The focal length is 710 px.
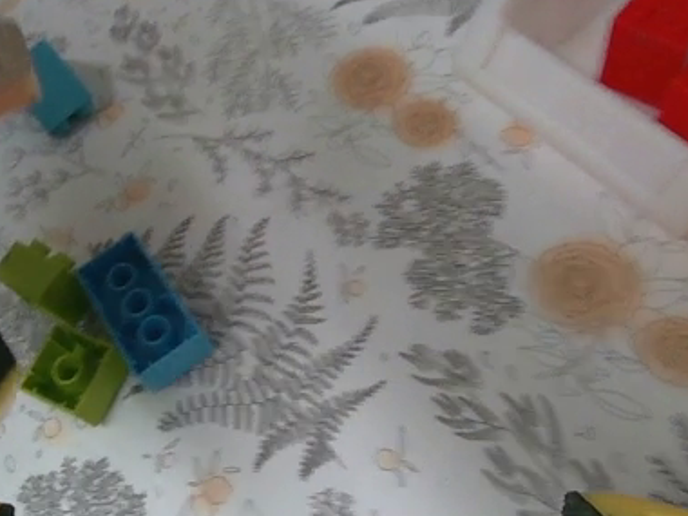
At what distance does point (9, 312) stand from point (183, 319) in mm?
97

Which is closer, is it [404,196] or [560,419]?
[560,419]

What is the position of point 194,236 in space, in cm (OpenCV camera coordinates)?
(-7.1, -1.0, 33.0)

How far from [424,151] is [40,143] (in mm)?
208

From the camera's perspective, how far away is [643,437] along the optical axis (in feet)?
0.849

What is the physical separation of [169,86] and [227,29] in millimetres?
47

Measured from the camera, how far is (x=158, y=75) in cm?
38.4

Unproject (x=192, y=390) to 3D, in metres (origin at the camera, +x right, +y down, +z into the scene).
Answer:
(-0.064, 0.056, 0.293)

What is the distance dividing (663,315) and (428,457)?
10.5 cm

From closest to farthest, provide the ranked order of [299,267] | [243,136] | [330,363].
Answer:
[330,363], [299,267], [243,136]

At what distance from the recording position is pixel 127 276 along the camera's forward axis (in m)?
0.305

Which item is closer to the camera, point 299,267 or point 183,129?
point 299,267

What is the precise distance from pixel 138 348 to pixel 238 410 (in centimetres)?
4.9

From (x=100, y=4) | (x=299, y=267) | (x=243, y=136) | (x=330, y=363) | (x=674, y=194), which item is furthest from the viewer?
(x=100, y=4)

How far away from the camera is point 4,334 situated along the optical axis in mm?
321

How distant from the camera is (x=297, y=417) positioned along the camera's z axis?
281mm

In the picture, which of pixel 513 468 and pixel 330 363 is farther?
pixel 330 363

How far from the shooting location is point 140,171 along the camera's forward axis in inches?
13.96

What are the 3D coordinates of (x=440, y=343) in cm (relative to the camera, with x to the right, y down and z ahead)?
(3.8, 3.4, 28.7)

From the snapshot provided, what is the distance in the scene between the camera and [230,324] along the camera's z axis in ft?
1.001

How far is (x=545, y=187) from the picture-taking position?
0.313 meters

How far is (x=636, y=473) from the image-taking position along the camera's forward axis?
0.254 m

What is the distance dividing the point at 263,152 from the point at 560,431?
0.184 meters
